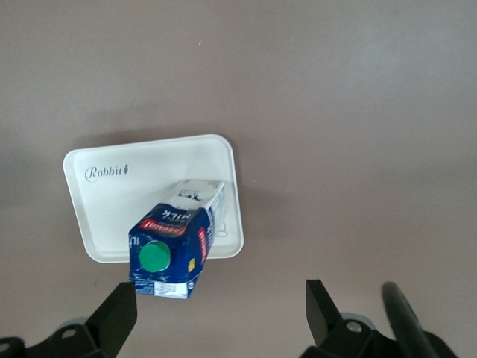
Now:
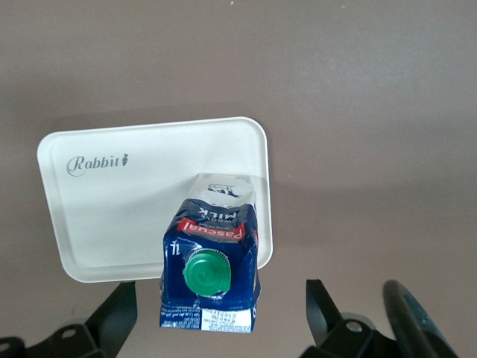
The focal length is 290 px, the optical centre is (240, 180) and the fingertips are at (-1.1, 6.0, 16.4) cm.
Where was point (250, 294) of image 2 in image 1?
[185, 273]
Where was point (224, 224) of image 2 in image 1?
[178, 222]
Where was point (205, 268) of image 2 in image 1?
[152, 254]
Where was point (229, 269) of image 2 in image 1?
[169, 255]
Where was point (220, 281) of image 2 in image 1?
[161, 263]
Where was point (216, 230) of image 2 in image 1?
[169, 228]
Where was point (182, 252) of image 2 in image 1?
[141, 242]
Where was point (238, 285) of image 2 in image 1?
[176, 266]
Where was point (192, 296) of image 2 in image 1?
[146, 272]
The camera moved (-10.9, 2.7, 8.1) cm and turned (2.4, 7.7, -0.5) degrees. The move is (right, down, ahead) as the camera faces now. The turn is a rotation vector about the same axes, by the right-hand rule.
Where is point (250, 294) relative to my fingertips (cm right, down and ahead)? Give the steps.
Match in image 1: (185, 273)
Lens distortion: small
Without the rotation = (185, 273) rotated by (-2.4, -7.7, 0.5) degrees = (141, 290)
Parallax in x = 141 - 250 = -109 px
Pixels from centre = 141 - 240 = -99 px
Depth = (focal length · move right - pixels from centre · move ahead) / parallax = (290 · (-10.9) - (-99) · 8.1) / (-109) = (-3161 - (-801.9)) / (-109) = -2359.1 / (-109) = 21.6 cm
Right of the camera ≈ 0.8 cm
Down from the camera ≈ 8.7 cm
Offset = (right, down, depth) - fingertips = (0.8, 8.7, 21.6) - (-1.1, 6.0, 16.4) = (1.9, 2.7, 5.2) cm
Between the fingers? no
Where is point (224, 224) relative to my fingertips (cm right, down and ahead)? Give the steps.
Match in image 1: (178, 222)
Lens distortion: small
Without the rotation = (178, 222) rotated by (-2.4, -7.7, 0.5) degrees = (135, 236)
Parallax in x = 135 - 224 = -89 px
Pixels from centre = 135 - 240 = -105 px
Depth = (focal length · move right - pixels from centre · move ahead) / parallax = (290 · (-10.9) - (-105) · 8.1) / (-89) = (-3161 - (-850.5)) / (-89) = -2310.5 / (-89) = 26.0 cm
Right of the camera = (x - centre x) · depth / focal length = (224 - 240) · 26.0 / 290 = -1.4 cm
Down from the camera = (y - centre y) · depth / focal length = (224 - 180) · 26.0 / 290 = 3.9 cm
Offset = (right, down, depth) - fingertips = (-1.4, 3.9, 26.0) - (-1.1, 6.0, 16.4) = (-0.3, -2.1, 9.6) cm
Between the fingers? no
